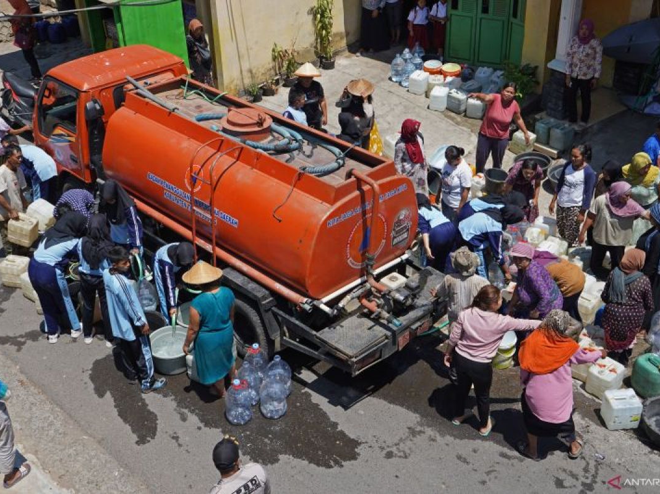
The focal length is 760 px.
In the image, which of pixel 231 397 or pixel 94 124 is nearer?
pixel 231 397

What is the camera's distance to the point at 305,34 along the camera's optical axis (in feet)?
48.4

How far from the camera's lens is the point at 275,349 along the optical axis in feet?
25.1

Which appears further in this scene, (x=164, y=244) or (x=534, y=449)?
(x=164, y=244)

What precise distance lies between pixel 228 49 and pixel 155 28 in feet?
4.39

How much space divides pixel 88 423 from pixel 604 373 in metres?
5.04

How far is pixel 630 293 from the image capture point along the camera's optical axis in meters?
7.31

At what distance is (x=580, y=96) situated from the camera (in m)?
12.4

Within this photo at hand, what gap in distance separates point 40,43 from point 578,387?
14151 mm

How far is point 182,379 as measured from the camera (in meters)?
7.84

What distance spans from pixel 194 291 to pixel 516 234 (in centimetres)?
403

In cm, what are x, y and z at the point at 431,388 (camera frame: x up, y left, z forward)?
(-144, -103, 771)

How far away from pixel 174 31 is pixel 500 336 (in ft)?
29.4

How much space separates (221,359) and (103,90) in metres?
3.96

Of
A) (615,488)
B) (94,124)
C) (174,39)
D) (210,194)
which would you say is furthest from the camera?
(174,39)

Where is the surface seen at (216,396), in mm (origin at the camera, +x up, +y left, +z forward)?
(-1503, 1139, 7595)

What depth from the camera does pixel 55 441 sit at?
23.3 ft

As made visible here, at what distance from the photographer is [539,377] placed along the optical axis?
247 inches

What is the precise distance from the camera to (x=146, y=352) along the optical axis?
747 cm

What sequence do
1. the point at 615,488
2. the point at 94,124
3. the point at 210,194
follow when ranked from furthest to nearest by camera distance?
the point at 94,124, the point at 210,194, the point at 615,488

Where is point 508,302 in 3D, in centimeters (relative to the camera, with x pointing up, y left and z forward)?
(-58, -187, 793)

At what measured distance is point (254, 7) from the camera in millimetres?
13655

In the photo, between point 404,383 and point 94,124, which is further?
point 94,124
